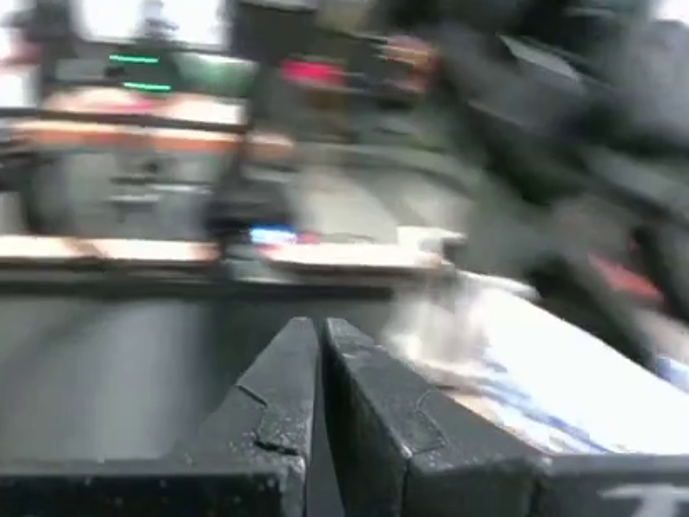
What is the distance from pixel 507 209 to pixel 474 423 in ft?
0.762

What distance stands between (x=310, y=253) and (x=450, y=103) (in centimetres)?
56.6

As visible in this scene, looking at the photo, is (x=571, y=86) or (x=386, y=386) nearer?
(x=386, y=386)

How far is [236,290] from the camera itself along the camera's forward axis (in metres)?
0.735

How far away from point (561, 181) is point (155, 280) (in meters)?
0.571

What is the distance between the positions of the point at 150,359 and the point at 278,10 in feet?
1.246

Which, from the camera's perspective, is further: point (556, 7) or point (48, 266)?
point (48, 266)

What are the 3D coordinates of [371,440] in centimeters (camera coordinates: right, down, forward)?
(0.3, 2.4, 7.5)

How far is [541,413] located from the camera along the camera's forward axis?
403mm

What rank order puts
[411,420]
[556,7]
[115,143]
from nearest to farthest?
1. [411,420]
2. [556,7]
3. [115,143]

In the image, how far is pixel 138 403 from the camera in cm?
50.2

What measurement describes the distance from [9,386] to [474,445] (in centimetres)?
55.1

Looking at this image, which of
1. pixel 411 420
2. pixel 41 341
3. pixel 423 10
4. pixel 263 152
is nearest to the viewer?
pixel 411 420

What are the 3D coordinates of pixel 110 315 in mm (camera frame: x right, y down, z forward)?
(-285, 69, 638)

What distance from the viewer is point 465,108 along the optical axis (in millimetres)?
296

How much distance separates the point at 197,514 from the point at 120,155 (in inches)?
68.50

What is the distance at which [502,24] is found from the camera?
28.0 cm

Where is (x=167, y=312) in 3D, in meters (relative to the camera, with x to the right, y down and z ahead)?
(-0.222, 0.067, 0.667)

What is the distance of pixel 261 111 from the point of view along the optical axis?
60.9cm

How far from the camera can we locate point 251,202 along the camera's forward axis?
0.686m

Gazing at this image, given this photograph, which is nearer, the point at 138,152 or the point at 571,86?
the point at 571,86

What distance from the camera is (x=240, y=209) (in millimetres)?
687

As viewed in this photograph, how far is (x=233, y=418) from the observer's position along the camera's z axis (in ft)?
0.228
